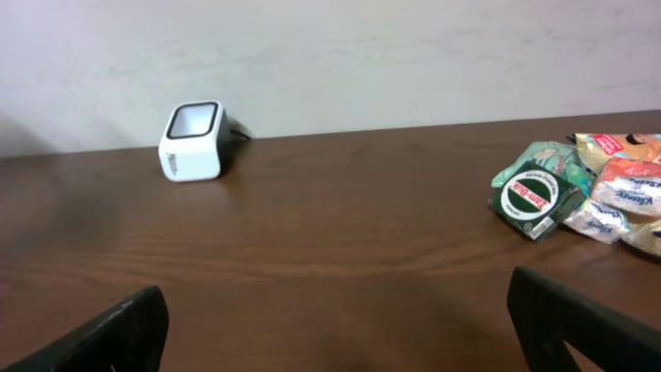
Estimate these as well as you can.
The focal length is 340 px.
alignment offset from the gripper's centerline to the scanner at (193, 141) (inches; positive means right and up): (-7.7, -2.8)
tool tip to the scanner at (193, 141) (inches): 17.5
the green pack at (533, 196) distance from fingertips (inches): 12.4
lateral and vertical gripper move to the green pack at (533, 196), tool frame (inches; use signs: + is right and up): (8.0, -3.1)
